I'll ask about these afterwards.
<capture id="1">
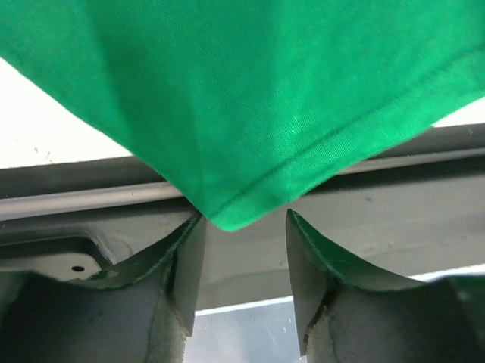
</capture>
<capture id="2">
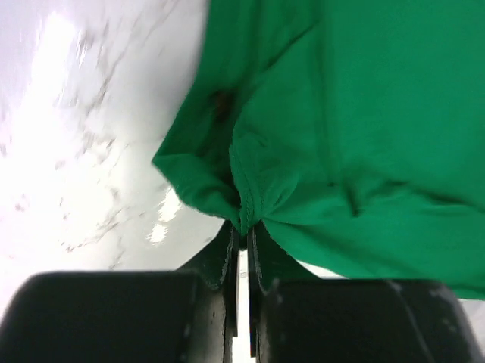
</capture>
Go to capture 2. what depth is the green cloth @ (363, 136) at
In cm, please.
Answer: 24.3 cm from the camera.
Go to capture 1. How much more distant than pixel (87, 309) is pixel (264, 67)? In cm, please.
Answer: Estimated 5.3 cm.
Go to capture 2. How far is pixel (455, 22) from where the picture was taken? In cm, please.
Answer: The camera is 22.9 cm from pixel (455, 22).
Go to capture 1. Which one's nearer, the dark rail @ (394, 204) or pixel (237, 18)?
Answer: The closer one is pixel (237, 18).
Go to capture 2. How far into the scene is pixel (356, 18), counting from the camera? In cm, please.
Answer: Maybe 20.1 cm.
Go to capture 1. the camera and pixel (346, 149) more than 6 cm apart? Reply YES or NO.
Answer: YES.
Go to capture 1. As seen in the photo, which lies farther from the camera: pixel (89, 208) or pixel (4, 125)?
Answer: I'd go with pixel (89, 208).
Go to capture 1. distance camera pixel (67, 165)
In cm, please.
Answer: 11.7 cm.
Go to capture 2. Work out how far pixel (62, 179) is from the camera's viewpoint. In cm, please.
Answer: It's 18.2 cm away.
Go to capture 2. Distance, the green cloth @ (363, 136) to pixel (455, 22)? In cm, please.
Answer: Roughly 11.1 cm.
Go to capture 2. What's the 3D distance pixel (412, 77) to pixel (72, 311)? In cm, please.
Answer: Close to 27.7 cm.
